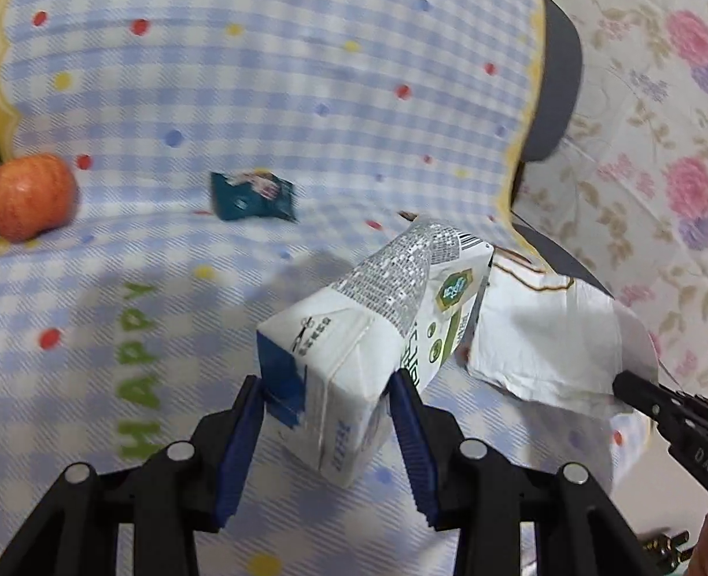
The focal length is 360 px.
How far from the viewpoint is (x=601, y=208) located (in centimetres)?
51.9

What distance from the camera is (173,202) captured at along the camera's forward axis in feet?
0.91

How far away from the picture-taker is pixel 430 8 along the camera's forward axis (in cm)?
26.8

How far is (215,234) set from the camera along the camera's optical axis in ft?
0.79

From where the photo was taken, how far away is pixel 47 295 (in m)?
0.16

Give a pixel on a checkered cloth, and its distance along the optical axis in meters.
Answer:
[240,81], 0.236 meters

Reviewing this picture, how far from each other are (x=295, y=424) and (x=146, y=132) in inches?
9.81

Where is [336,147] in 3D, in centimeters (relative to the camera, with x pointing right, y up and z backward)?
(-1.5, 13.7, -33.1)

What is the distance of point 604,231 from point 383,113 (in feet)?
1.57

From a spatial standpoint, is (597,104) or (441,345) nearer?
(441,345)

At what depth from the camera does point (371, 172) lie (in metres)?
0.37

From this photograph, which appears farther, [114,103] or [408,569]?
[114,103]

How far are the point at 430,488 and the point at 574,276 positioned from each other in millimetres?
449

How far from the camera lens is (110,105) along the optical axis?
0.20 m

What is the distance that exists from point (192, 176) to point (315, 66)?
0.14m

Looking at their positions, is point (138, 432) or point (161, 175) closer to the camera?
point (138, 432)

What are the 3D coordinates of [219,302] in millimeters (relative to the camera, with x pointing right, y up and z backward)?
(-77, -8, -194)

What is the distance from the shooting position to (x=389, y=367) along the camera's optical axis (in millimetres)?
108
